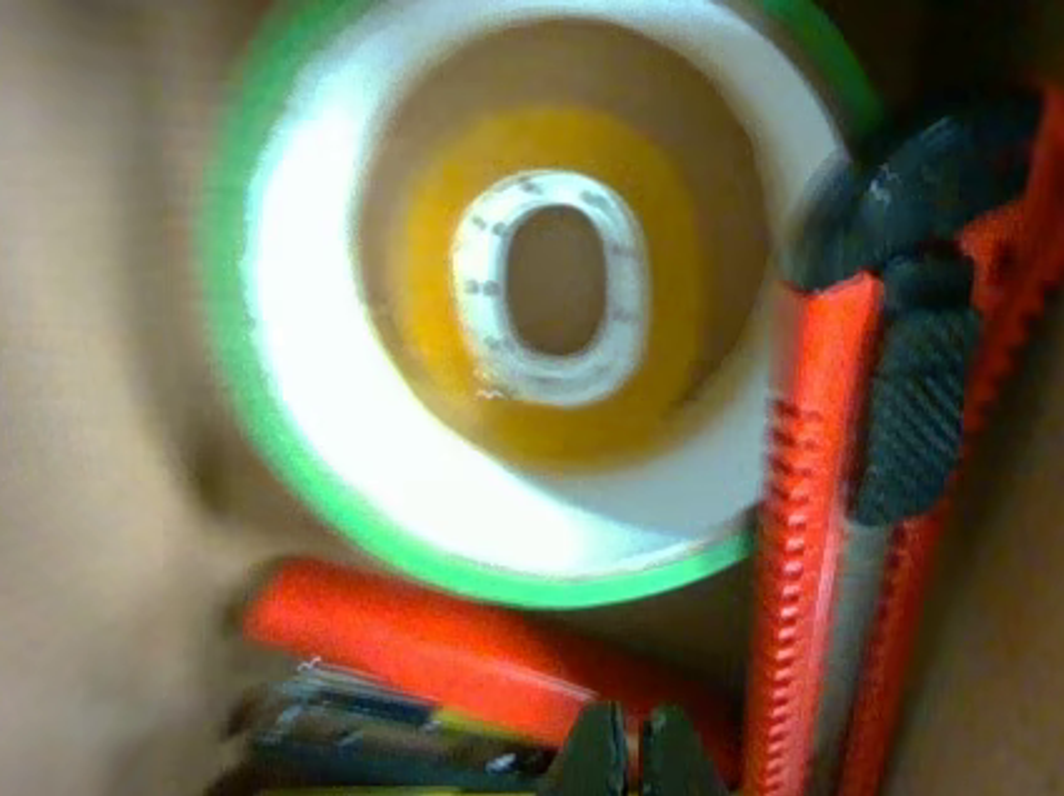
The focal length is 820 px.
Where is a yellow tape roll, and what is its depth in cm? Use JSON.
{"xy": [584, 141], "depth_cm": 12.9}
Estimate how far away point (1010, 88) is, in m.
0.089
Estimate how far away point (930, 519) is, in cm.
11.3
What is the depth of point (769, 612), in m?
0.116
